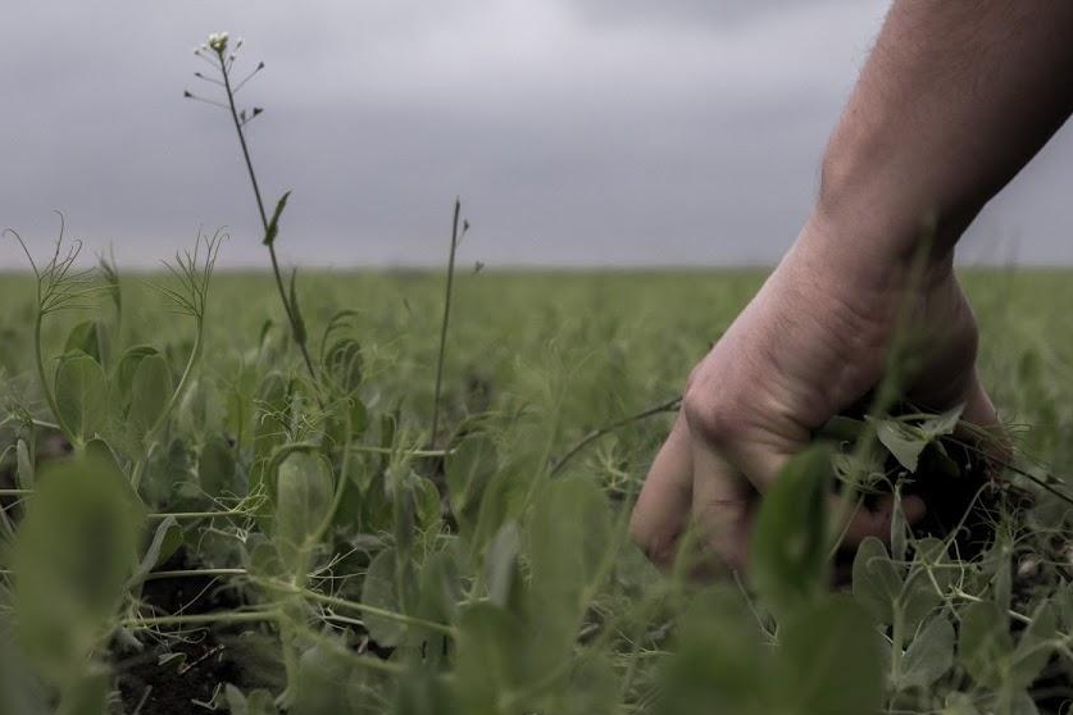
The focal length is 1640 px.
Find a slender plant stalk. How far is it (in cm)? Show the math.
Pixel: (262, 215)
Endpoints: (218, 51), (310, 377)
Size in pixels = sqrt((310 - 218)^2 + (377 - 51)^2) = 339 px
Real size ≈ 17.0 cm
Distance = focal length * real size / size in pixels = 1640 * 17.0 / 339 = 82.2 cm
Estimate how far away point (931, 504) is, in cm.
84.7
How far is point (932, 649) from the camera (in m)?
0.658
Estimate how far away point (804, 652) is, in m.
0.506
